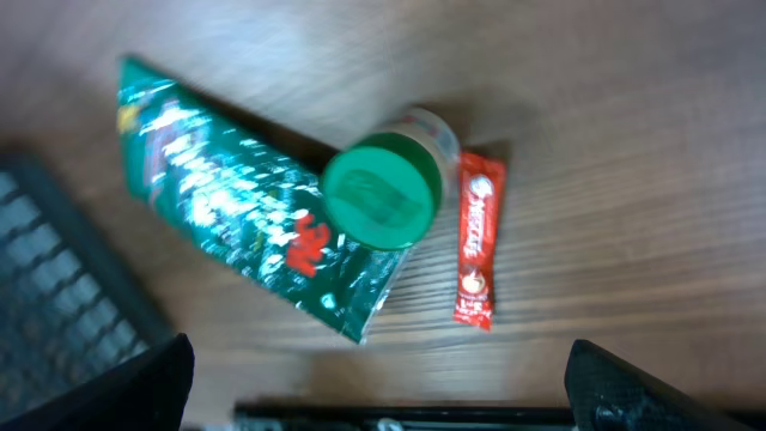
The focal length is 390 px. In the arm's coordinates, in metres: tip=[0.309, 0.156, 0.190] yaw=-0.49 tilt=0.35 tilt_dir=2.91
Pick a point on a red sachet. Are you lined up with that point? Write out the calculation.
Red sachet: pixel (482, 171)
Going straight down, the gripper lands at: (482, 127)
Gap right in the picture ≈ 0.005 m
Gap up in the picture ≈ -0.028 m
Picture right, in the arm's axes = (cos(yaw), sin(yaw)) = (cos(-0.49), sin(-0.49)) = (0.882, -0.471)
Picture up, in the arm's axes = (-sin(yaw), cos(yaw)) = (0.471, 0.882)
Move = gap right * picture right + gap up * picture up = 0.005 * (0.882, -0.471) + (-0.028) * (0.471, 0.882) = (-0.009, -0.027) m
Target = tip + move = (0.309, 0.156) + (-0.009, -0.027) = (0.300, 0.129) m
Distance to move = sqrt((-0.009)^2 + (-0.027)^2) = 0.028 m
Lined up (within 0.02 m)? 0.028 >= 0.02, so no
